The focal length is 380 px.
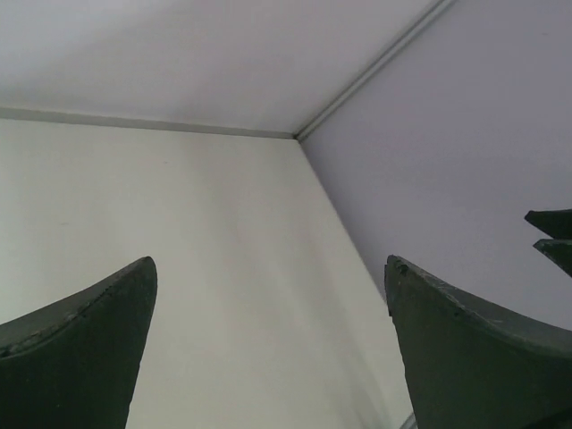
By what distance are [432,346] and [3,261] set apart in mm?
506

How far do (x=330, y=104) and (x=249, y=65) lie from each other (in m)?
0.345

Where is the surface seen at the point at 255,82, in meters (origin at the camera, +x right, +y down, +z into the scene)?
(-0.063, -0.270, 0.786)

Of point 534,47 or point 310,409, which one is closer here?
point 310,409

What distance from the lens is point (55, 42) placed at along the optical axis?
19.58 inches

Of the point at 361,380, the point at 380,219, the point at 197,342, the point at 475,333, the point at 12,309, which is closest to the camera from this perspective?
the point at 475,333

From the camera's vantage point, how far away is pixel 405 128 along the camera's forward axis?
3.039ft

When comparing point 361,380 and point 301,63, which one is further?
point 301,63

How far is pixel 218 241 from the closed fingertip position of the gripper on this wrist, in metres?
0.550

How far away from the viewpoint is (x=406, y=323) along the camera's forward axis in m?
0.124

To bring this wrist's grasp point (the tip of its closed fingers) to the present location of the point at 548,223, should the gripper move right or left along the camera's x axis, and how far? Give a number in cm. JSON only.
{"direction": "right", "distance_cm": 37.5}

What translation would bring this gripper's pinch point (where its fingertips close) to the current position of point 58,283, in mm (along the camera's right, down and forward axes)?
(-281, 69, 324)

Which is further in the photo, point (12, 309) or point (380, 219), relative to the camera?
point (380, 219)

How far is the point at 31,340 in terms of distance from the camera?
7.1 centimetres

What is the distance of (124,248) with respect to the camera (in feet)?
1.825

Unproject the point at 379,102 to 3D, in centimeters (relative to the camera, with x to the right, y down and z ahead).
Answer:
(23.1, -27.8, 95.8)

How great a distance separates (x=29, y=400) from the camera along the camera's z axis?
6.9 centimetres

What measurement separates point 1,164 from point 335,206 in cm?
76.9

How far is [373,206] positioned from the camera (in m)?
1.000

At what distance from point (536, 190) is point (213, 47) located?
68.0 cm

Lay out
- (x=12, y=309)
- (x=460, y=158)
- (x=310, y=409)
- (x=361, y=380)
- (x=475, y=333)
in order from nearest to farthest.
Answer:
(x=475, y=333) → (x=12, y=309) → (x=310, y=409) → (x=361, y=380) → (x=460, y=158)

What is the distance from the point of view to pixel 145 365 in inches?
19.42

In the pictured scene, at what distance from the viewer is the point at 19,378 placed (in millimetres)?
66

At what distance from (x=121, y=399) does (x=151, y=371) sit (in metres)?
0.422

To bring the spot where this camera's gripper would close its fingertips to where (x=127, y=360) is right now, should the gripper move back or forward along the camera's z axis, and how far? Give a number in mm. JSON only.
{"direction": "back", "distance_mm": 34}

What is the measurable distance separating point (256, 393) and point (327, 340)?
0.206 m

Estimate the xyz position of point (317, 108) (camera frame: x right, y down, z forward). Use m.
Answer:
(0.083, -0.279, 1.017)
